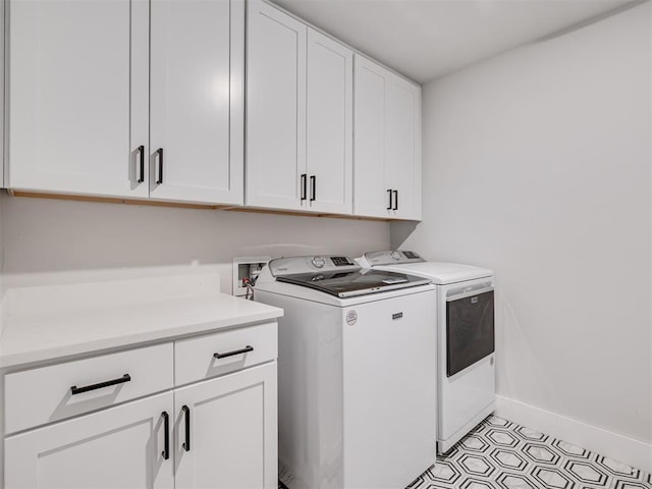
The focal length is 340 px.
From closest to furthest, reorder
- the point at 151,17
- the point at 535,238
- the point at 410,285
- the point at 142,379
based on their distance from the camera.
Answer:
the point at 142,379
the point at 151,17
the point at 410,285
the point at 535,238

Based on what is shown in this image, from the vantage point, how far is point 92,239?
4.85 feet

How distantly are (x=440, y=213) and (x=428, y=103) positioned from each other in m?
0.85

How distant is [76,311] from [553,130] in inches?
103

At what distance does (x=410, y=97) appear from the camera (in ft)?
8.30

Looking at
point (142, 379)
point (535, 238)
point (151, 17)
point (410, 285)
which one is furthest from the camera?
point (535, 238)

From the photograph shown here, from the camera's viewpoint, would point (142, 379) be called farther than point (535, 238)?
No

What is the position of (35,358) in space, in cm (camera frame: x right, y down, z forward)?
(-74, 29, 88)

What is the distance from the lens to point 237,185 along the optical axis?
1.58 m

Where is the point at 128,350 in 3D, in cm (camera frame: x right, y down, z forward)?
(-60, 32, 104)

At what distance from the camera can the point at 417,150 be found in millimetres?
2604

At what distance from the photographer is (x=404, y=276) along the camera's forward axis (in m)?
1.87

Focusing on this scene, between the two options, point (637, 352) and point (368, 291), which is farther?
point (637, 352)

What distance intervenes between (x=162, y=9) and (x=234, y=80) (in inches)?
14.1

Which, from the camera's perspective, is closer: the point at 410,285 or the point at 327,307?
the point at 327,307

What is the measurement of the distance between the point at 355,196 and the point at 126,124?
49.0 inches

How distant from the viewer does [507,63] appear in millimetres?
2205

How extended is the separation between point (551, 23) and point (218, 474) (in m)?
2.72

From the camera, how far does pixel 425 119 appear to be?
2.65 meters

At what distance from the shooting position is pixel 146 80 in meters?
1.32

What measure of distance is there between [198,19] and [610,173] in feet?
7.07

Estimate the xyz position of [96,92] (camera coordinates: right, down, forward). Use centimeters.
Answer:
(-81, -54, 122)

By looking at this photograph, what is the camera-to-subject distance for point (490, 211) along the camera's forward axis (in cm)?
229
